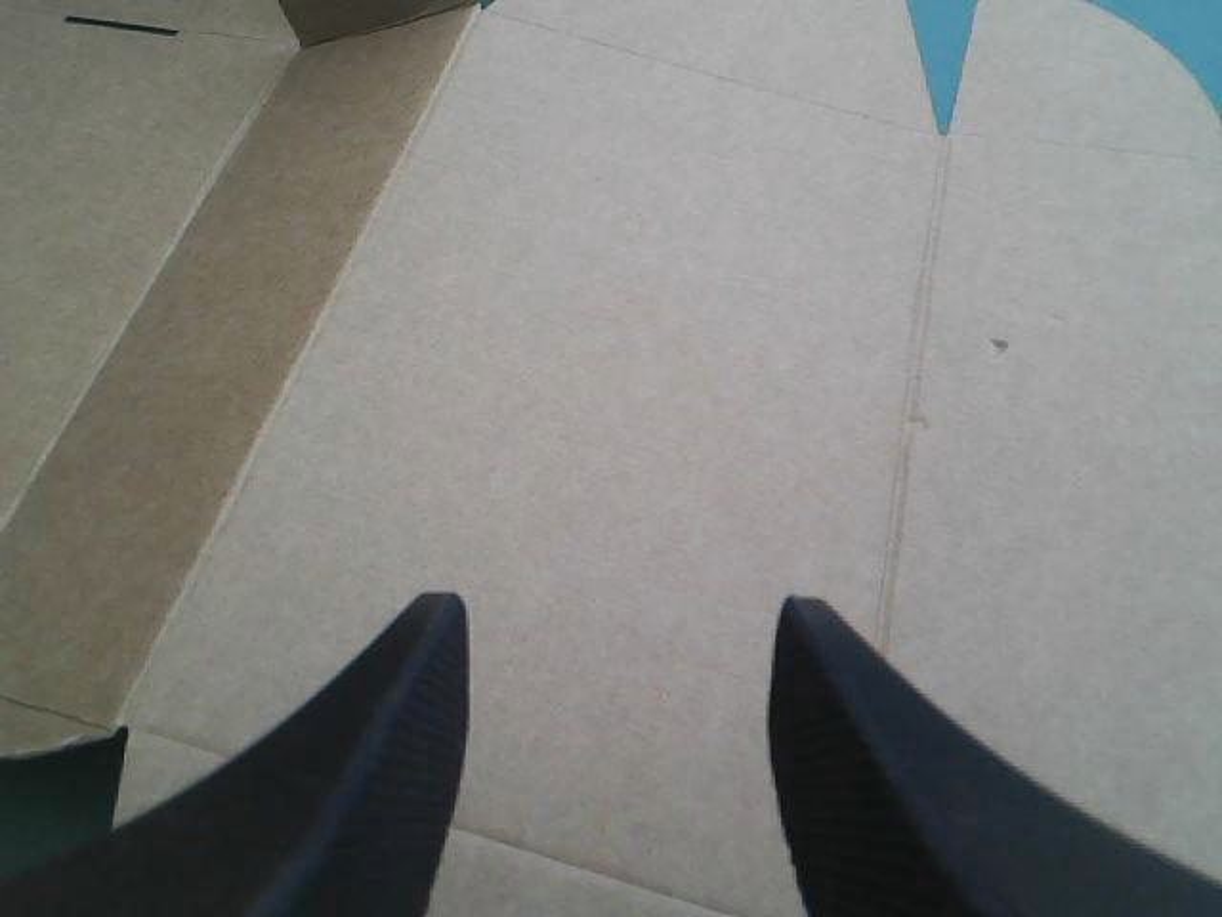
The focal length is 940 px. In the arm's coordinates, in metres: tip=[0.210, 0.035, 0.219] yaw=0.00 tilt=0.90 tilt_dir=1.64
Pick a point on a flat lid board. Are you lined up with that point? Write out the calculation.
Flat lid board: pixel (631, 325)
Going straight down, the gripper lands at: (651, 816)
Offset right in the image: about -0.006 m
Offset up in the image: about 0.152 m
Image right, in the arm's axes = (cos(yaw), sin(yaw)) = (cos(0.00), sin(0.00)) = (1.000, 0.000)
Image up, in the arm's axes = (-sin(yaw), cos(yaw)) = (0.000, 1.000)
Move = offset right * image right + offset up * image up = -0.006 * (1.000, 0.000) + 0.152 * (0.000, 1.000) = (-0.006, 0.152) m
Target = tip + move = (0.210, 0.035) + (-0.006, 0.152) = (0.204, 0.187) m
Length of the move = sqrt((-0.006)^2 + 0.152^2) = 0.152 m
Lined up (within 0.02 m)? 0.152 >= 0.02, so no
